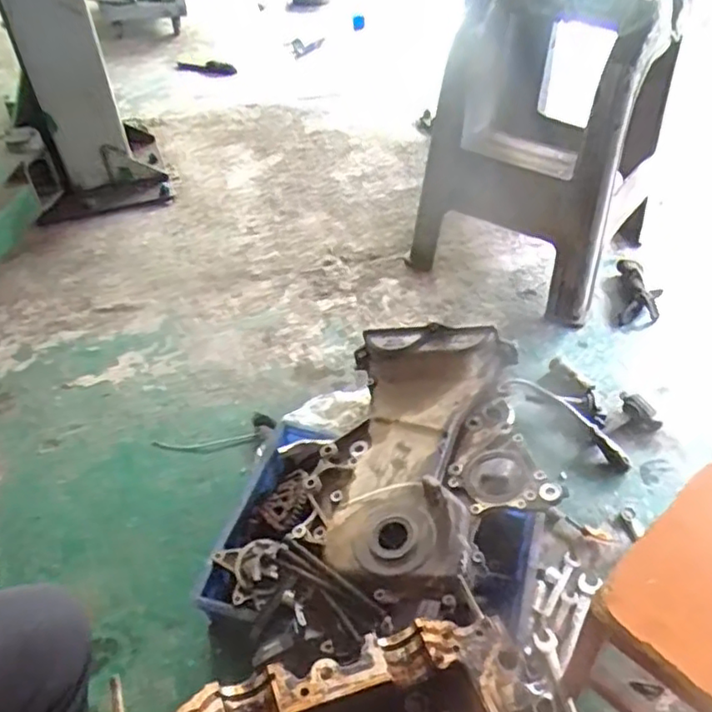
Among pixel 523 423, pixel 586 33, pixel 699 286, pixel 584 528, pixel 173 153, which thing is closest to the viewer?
pixel 584 528

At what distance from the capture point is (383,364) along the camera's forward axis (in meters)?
0.982

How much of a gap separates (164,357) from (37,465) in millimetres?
331

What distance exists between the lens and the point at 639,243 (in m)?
1.543

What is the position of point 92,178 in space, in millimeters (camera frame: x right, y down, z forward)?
(-699, -472, 1780)

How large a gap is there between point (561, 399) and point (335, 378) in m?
0.431

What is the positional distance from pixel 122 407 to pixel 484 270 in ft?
2.699

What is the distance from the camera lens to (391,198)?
179.8cm

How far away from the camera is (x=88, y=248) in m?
1.512

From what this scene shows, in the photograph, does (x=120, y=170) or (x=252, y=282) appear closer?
(x=252, y=282)

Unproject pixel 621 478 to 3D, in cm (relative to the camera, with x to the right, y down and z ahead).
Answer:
(45.1, 20.9, 108.8)

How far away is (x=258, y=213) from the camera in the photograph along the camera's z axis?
171.0 centimetres

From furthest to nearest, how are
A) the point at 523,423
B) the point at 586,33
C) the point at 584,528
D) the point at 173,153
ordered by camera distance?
the point at 173,153 > the point at 586,33 > the point at 523,423 > the point at 584,528

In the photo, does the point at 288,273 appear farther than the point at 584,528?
Yes

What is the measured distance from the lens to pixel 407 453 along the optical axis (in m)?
0.876

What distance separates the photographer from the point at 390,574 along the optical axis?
30.10 inches

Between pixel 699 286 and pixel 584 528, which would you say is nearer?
pixel 584 528

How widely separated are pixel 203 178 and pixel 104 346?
0.709 metres

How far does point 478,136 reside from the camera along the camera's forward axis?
1.343 m

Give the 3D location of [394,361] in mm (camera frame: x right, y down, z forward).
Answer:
(58, 8, 975)

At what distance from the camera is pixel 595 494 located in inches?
42.26

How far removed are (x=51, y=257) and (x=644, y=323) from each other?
130.6cm

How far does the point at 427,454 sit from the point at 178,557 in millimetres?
410
